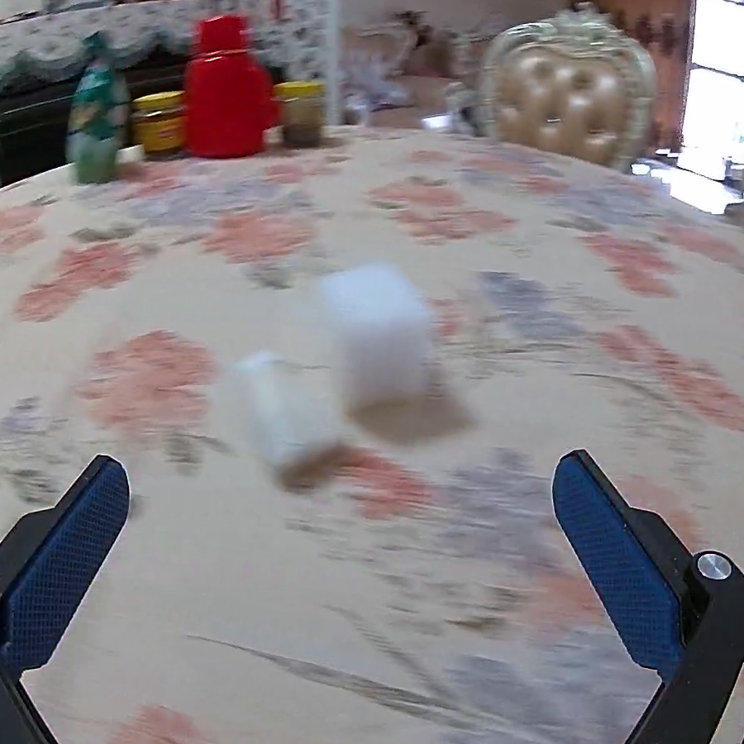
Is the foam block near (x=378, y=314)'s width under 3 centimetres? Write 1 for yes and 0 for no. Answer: 0
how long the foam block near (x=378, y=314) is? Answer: Approx. 8.1 centimetres.
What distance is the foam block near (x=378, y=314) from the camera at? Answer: Approx. 26.3 centimetres.
